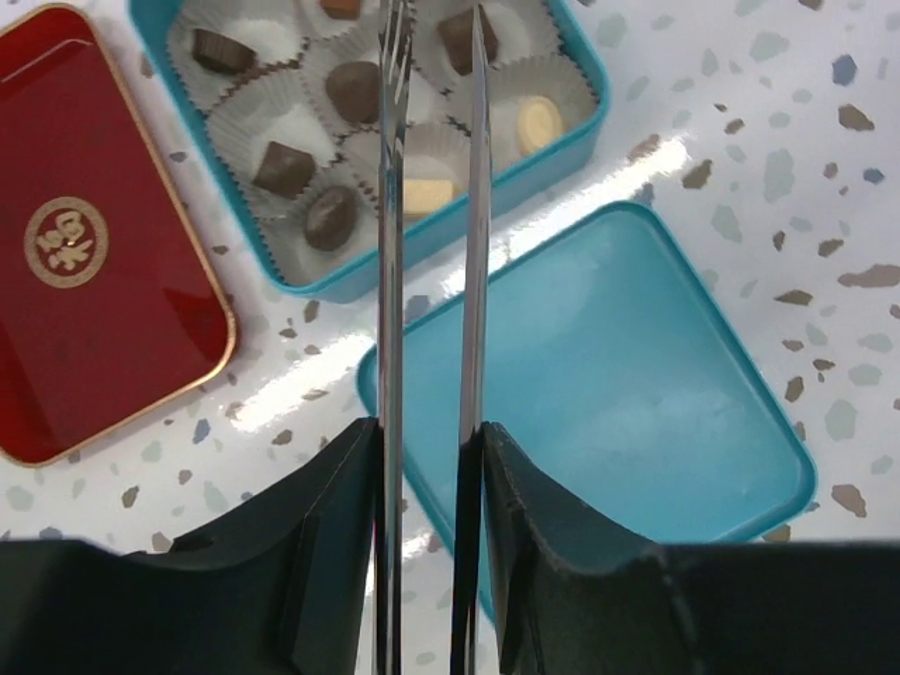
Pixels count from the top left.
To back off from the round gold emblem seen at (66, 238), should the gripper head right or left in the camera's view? right
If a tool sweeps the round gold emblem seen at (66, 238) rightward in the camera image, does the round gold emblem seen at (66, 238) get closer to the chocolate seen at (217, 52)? yes
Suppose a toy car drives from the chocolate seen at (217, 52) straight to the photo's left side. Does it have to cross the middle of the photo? no
